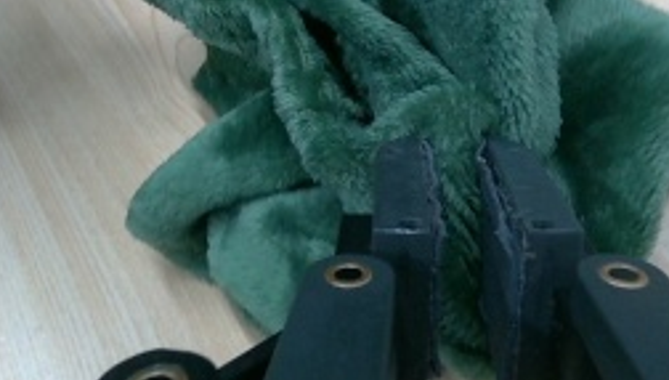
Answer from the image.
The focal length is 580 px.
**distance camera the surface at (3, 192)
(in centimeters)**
The camera is 21.4cm from the surface at (3, 192).

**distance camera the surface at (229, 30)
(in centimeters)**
The camera is 14.3cm from the surface at (229, 30).

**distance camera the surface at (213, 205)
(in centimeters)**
The camera is 13.1cm from the surface at (213, 205).

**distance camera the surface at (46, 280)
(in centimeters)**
The camera is 19.0cm from the surface at (46, 280).

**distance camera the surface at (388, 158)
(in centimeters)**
The camera is 9.0cm from the surface at (388, 158).

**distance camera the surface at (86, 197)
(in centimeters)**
The camera is 20.3cm from the surface at (86, 197).

